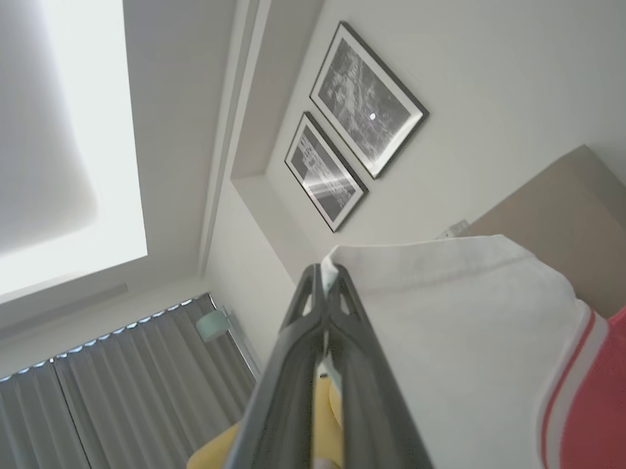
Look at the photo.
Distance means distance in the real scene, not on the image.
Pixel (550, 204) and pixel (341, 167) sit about 1.03 m from each other.
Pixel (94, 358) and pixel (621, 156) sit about 3.84 m from each other.
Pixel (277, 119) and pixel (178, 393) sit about 2.68 m from each other.
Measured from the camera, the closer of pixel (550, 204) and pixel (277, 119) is pixel (550, 204).
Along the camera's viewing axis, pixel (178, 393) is 3.00 m out.
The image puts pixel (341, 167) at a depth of 1.68 m.
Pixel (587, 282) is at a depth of 0.78 m.
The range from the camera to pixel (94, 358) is 2.93 m.
